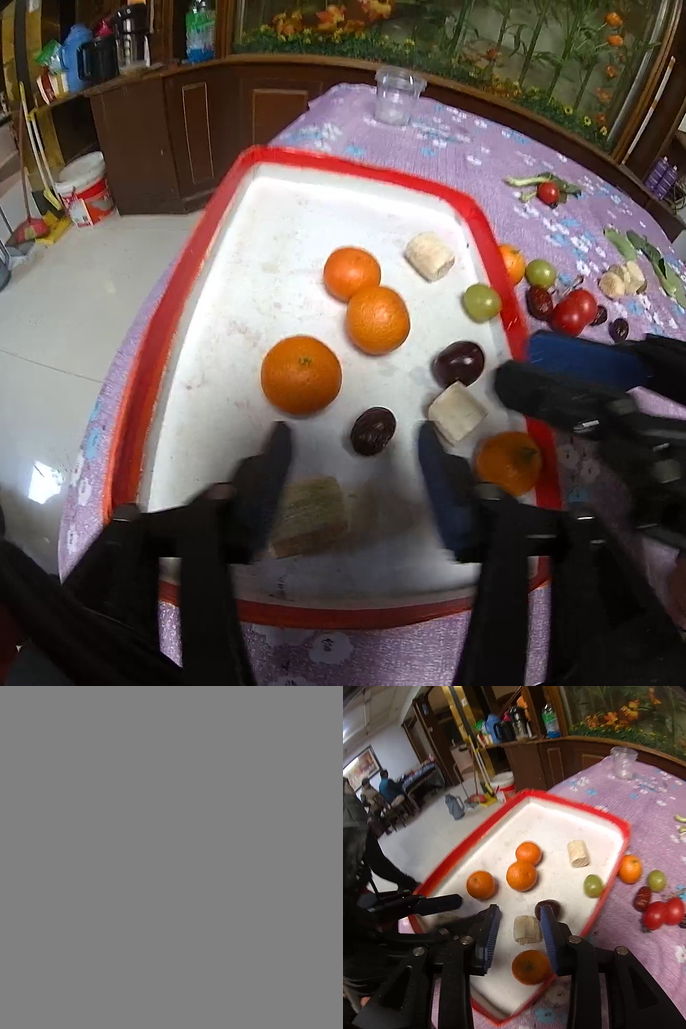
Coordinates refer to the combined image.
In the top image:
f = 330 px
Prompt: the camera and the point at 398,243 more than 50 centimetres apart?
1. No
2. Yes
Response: 1

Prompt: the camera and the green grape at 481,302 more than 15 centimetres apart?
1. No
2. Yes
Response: 2

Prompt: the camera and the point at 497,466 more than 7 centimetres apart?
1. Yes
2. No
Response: 1

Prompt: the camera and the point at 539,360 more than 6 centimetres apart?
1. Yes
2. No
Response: 1

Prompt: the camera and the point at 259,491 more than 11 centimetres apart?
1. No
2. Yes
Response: 1

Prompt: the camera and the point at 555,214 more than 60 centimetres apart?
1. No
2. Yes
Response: 1

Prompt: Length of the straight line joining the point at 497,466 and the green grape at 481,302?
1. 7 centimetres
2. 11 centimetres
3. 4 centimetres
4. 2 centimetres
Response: 2

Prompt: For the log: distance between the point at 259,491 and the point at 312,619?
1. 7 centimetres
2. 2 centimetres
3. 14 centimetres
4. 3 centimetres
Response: 1

